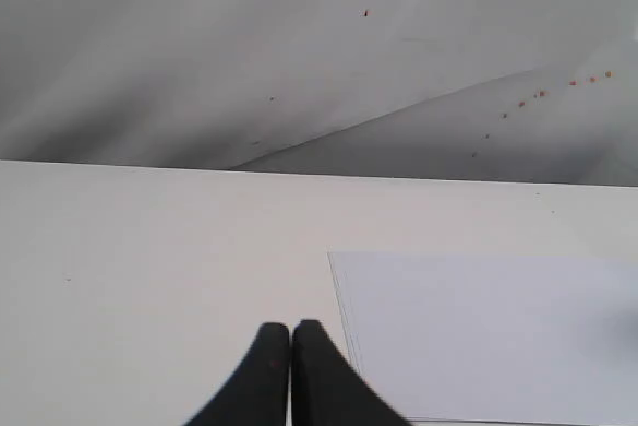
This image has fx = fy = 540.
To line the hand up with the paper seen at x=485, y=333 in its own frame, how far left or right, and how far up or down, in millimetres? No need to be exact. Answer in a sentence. The gripper should go 163 millimetres to the right and 160 millimetres down.
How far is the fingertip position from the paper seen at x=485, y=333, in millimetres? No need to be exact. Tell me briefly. Estimated at 371 millimetres.
